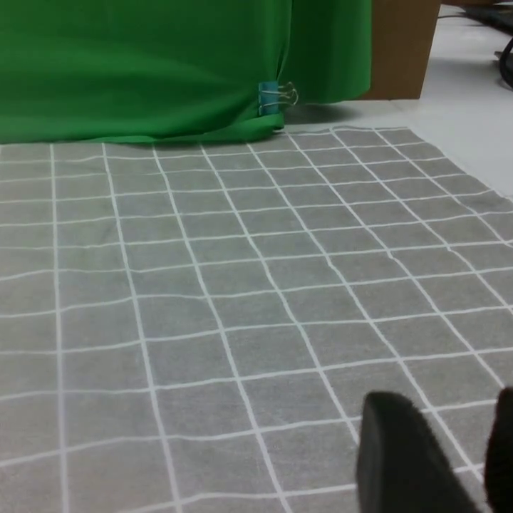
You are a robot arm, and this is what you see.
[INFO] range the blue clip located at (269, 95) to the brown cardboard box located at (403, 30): 7.5in
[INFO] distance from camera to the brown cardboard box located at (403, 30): 27.0in
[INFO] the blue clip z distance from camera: 23.8in
